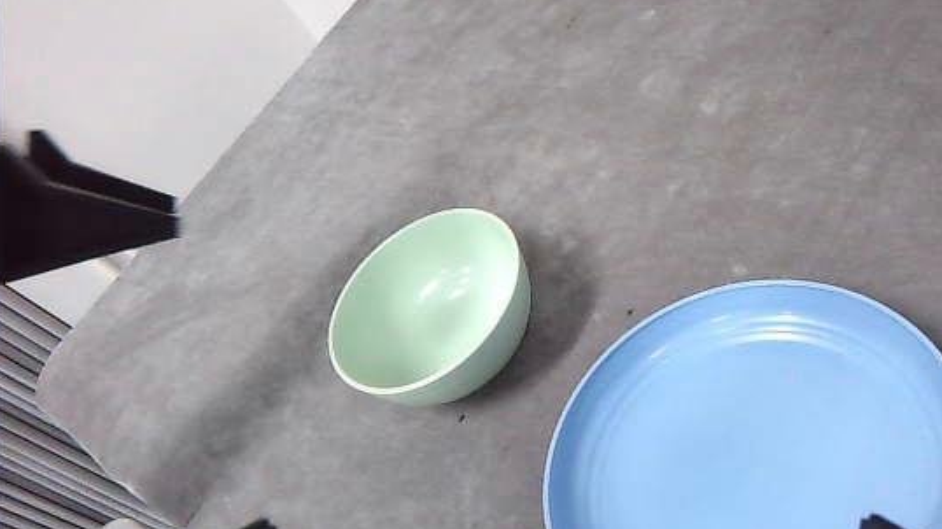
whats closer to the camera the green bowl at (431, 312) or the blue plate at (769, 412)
The blue plate.
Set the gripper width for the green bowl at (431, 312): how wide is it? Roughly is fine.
13 cm.
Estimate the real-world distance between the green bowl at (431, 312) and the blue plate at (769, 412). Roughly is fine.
25 cm.
